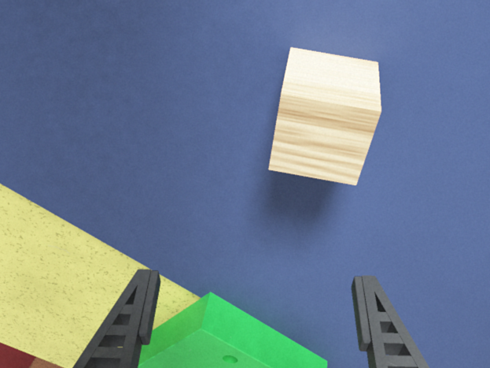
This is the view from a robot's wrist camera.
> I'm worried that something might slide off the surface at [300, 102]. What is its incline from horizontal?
~0°
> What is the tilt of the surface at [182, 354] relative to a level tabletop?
~0°
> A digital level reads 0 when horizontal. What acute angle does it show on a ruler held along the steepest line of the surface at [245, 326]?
~90°
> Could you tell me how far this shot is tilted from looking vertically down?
~43°
